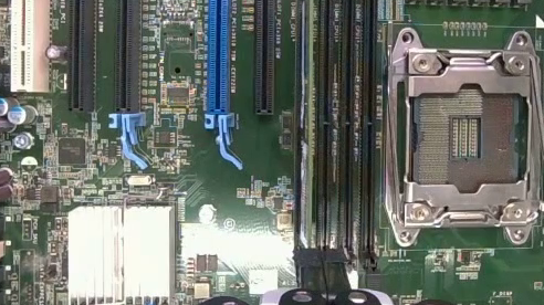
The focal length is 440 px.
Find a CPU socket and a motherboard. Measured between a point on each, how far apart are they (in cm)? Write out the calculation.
CPU socket: pixel (466, 130), depth ~ 20.6 cm
Motherboard: pixel (234, 197), depth ~ 20.2 cm
Gap across the image ~ 11.3 cm
Depth gap = 20.6 - 20.2 = 0.4 cm
Distance = sqrt(gap across the image**2 + depth gap**2) = sqrt(11.3**2 + 0.4**2) = 11.3 cm
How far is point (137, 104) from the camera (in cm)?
19.6
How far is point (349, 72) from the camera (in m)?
0.203
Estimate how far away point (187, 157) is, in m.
0.201
